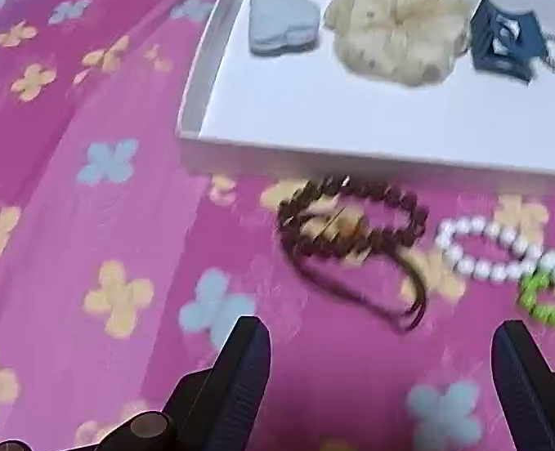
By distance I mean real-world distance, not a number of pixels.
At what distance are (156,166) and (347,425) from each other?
18.0cm

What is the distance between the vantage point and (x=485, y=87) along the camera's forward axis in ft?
1.090

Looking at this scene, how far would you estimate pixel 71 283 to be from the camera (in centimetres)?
25.1

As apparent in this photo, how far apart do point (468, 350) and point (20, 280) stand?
237 mm

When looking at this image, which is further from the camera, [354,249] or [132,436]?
[354,249]

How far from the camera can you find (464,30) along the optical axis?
33.2 cm

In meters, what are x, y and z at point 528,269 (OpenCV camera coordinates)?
(0.131, 0.024, 0.242)

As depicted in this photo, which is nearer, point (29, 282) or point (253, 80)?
point (29, 282)

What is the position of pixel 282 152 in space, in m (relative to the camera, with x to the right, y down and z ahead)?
(0.002, -0.038, 0.264)

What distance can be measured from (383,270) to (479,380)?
0.243 ft

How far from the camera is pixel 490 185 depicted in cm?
27.1

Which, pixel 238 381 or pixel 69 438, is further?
pixel 69 438

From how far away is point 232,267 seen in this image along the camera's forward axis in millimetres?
256

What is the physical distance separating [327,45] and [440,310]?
0.705ft

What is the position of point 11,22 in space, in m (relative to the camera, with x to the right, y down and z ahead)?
(-0.254, -0.179, 0.391)

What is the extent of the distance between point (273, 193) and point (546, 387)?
0.698 ft

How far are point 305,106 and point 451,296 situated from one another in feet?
0.501

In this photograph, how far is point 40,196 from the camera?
0.921ft

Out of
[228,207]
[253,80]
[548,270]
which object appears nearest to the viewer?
[548,270]

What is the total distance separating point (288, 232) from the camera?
0.264 m

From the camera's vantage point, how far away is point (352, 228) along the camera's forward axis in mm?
262

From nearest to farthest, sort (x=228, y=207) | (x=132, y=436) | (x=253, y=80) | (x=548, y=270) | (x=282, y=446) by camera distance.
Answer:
1. (x=132, y=436)
2. (x=282, y=446)
3. (x=548, y=270)
4. (x=228, y=207)
5. (x=253, y=80)

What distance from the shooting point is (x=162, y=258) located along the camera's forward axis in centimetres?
25.9
